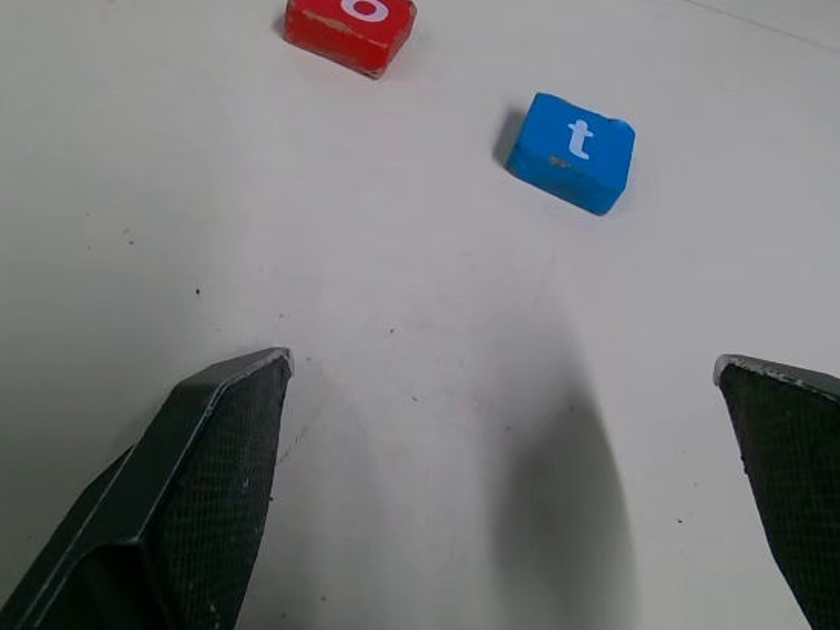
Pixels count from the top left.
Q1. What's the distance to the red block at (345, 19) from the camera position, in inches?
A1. roughly 6.5 in

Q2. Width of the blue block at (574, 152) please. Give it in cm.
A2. roughly 3.0 cm

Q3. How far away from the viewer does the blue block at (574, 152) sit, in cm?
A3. roughly 15.7 cm

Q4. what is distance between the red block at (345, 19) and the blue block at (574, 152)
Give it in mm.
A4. roughly 72 mm

